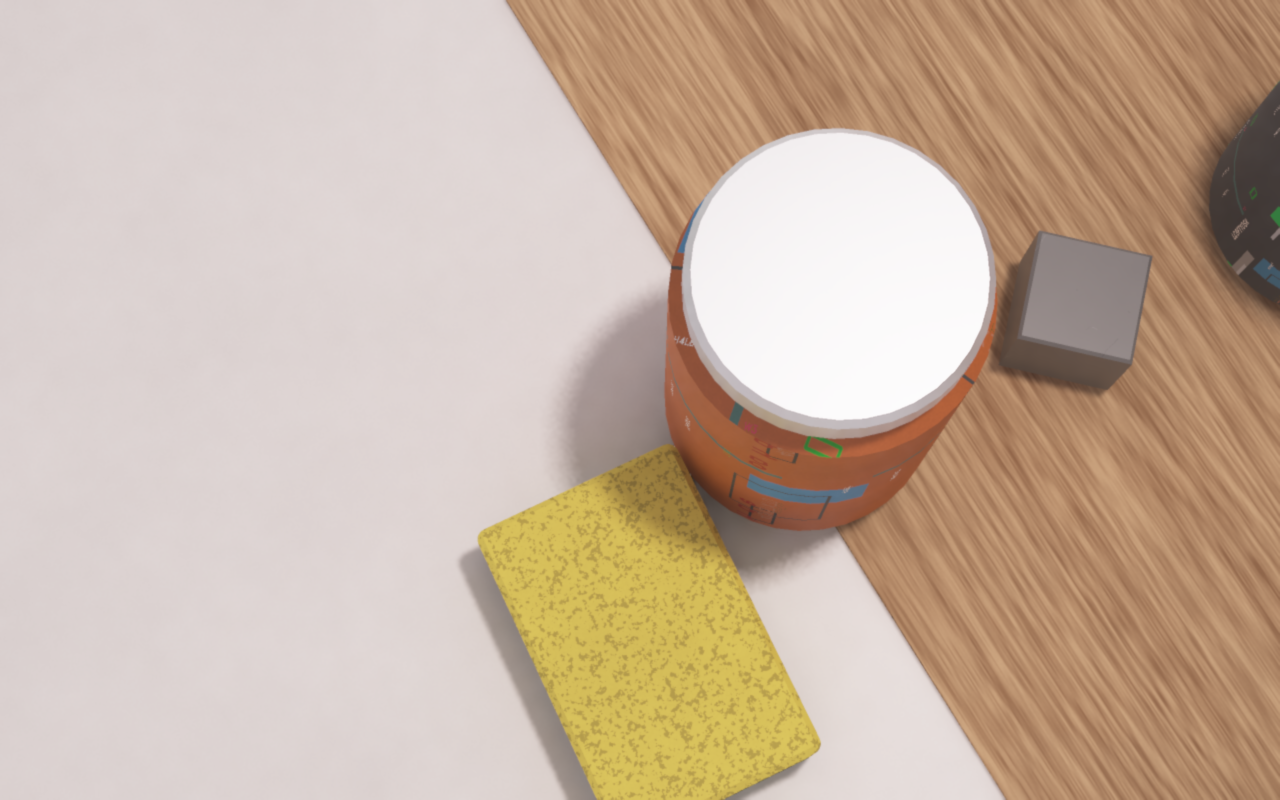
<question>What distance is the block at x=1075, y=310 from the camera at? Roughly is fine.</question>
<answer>602 mm.</answer>
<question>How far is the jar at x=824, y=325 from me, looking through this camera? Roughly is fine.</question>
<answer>494 mm.</answer>
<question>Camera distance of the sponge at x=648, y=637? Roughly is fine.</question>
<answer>589 mm.</answer>
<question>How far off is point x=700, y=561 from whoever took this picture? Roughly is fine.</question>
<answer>594 mm.</answer>
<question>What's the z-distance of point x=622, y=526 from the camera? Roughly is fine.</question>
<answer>597 mm.</answer>
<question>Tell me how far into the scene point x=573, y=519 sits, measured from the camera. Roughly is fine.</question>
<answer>597 mm.</answer>
